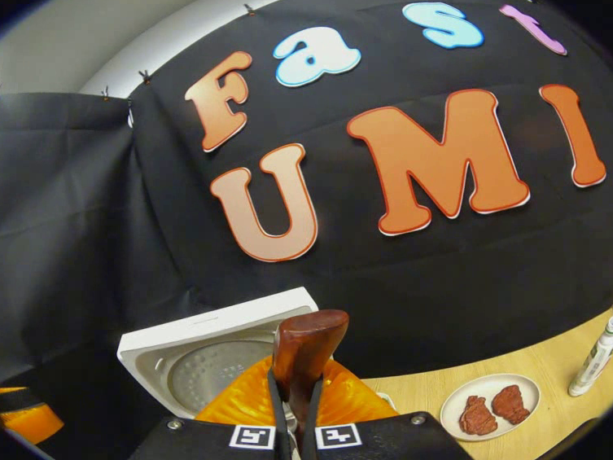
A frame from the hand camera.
The depth at the spot at column 413, row 96 is 48.9 centimetres.
From where the picture was taken, the spot at column 349, row 92 is about 54.3 centimetres away.
In this photo, of the spot at column 137, row 150 and the spot at column 401, row 85, the more distant one is the spot at column 137, row 150.
Straight-line distance, the spot at column 164, row 225 to the spot at column 334, row 127: 67.5 centimetres.
The distance from the spot at column 413, row 96 to the spot at column 387, row 129 is 12.1 centimetres.
The spot at column 387, row 129 is at a depth of 52.6 centimetres.
The distance from the camera to the spot at column 334, row 127 comes out to 57.4 centimetres.
